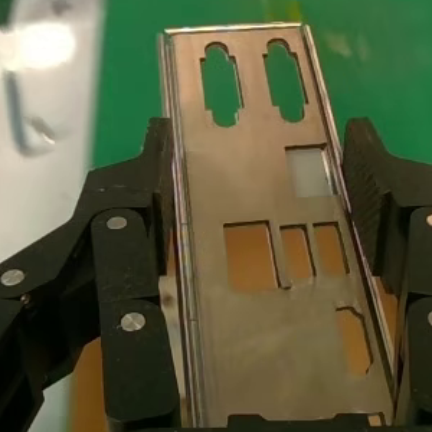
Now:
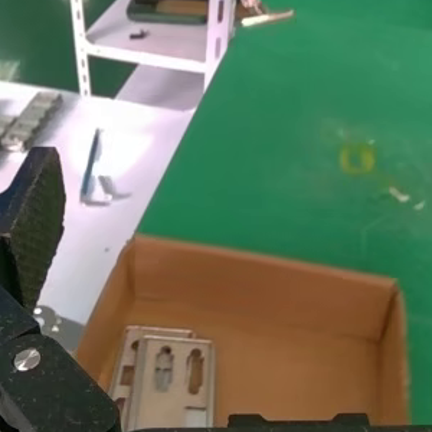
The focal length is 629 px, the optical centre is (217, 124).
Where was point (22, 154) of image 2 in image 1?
out of view
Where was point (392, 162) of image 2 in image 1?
[321, 11]
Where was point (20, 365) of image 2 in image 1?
on the gripper
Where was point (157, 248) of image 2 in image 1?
hidden
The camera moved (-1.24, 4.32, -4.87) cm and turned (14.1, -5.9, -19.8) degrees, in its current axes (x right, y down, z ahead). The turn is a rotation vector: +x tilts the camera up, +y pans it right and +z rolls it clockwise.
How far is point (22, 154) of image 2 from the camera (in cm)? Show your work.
Match in image 1: out of view, so can't triangulate
Depth by eye ≈ 74.9 cm
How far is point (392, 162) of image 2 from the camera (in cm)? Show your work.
Match in image 1: (321, 11)
Lens distortion: small
Without the rotation = (321, 11) rotated by (-14.1, 5.9, 19.8) degrees = (393, 217)
Shift in y = 217 - 162 = 55 px
Pixels from centre = 217 - 124 = 93 px
Depth = (focal length * move down - pixels from centre * move ahead) / shift = (629 * 4.32 - 93 * (-4.87)) / 55 = (2717.28 - (-452.91)) / 55 = 3170.19 / 55 = 57.6 cm
